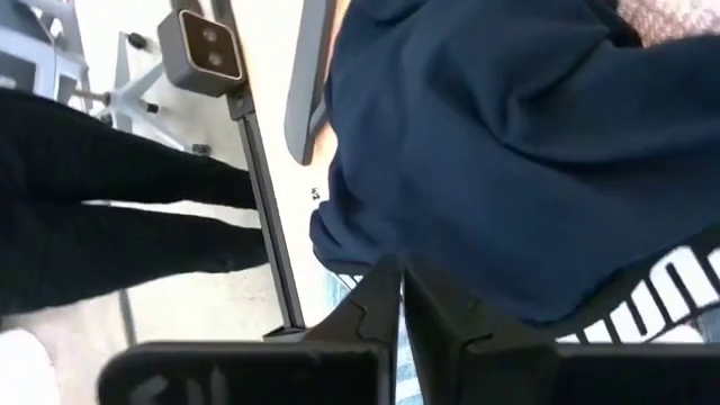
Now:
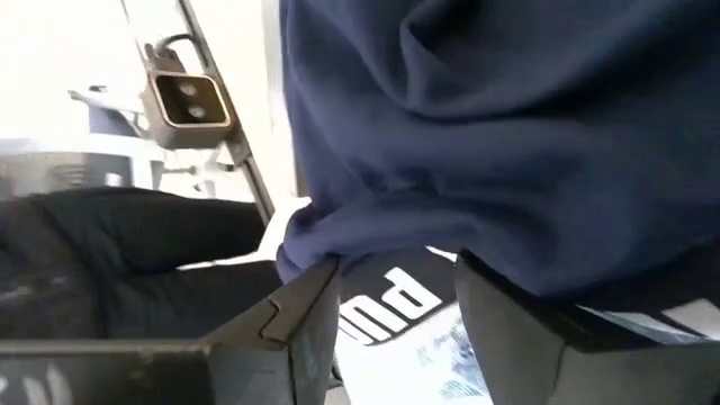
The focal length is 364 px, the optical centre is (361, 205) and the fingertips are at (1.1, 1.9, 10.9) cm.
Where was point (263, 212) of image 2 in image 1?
[253, 173]
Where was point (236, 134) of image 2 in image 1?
[242, 90]
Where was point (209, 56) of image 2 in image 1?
[227, 5]
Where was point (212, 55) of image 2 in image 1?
[230, 5]
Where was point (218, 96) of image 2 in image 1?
[235, 49]
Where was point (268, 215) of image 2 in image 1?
[258, 179]
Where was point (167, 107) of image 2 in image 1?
[190, 47]
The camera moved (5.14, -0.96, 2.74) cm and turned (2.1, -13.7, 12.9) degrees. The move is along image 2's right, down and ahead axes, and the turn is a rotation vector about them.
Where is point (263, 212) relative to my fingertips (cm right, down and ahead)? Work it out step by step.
In image 1: (253, 173)
Lens distortion: small
Corrected for the turn = (253, 173) rotated by (-2.1, 13.7, -12.9) degrees = (340, 202)
Shift in x = 340 - 263 = 77 px
Pixels from centre = 340 - 361 = -21 px
Depth = (focal length × move right - pixels from centre × move ahead) / shift = (364 × 5.14 - (-21) × 2.74) / 77 = (1870.96 - (-57.54)) / 77 = 1928.5 / 77 = 25.0 cm
Right of the camera = (x - centre x) × depth / focal length = (263 - 361) × 25.0 / 364 = -6.7 cm
Down from the camera = (y - centre y) × depth / focal length = (212 - 205) × 25.0 / 364 = 0.5 cm
From the fingertips = (right, down, depth) - fingertips = (-6.7, 0.5, 25.0) - (1.1, 1.9, 10.9) = (-7.8, -1.4, 14.1) cm
Between the fingers? no
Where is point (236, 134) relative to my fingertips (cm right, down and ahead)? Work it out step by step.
In image 1: (242, 90)
Lens distortion: small
Corrected for the turn = (242, 90) rotated by (-2.1, 13.7, -12.9) degrees = (314, 128)
Shift in x = 314 - 236 = 78 px
Pixels from centre = 314 - 361 = -47 px
Depth = (focal length × move right - pixels from centre × move ahead) / shift = (364 × 5.14 - (-47) × 2.74) / 78 = (1870.96 - (-128.78)) / 78 = 1999.74 / 78 = 25.6 cm
Right of the camera = (x - centre x) × depth / focal length = (236 - 361) × 25.6 / 364 = -8.8 cm
Down from the camera = (y - centre y) × depth / focal length = (134 - 205) × 25.6 / 364 = -5.0 cm
From the fingertips = (right, down, depth) - fingertips = (-8.8, -5.0, 25.6) - (1.1, 1.9, 10.9) = (-9.9, -6.9, 14.7) cm
Between the fingers? no
